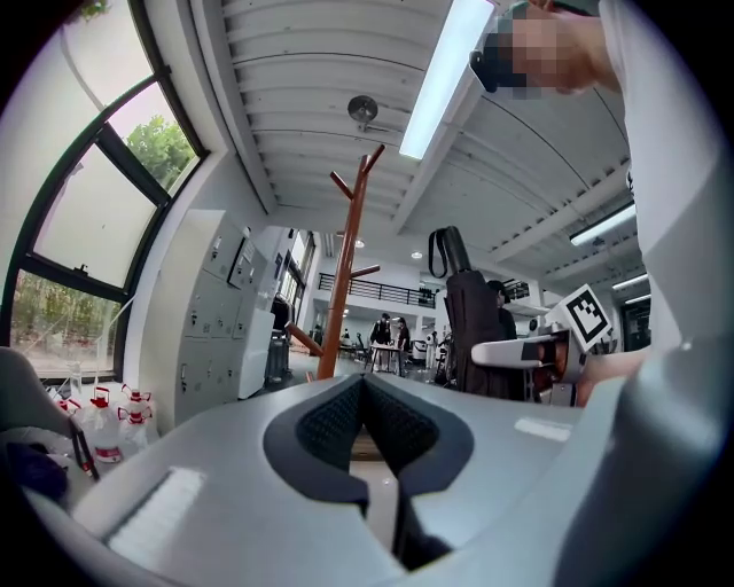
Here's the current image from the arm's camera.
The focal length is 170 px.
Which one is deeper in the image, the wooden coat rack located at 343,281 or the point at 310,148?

the point at 310,148

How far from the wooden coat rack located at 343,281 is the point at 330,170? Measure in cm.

195.3 cm

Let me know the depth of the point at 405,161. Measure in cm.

151.5 cm

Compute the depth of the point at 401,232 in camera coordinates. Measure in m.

2.557 m

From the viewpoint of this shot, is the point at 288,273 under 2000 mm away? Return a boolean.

false

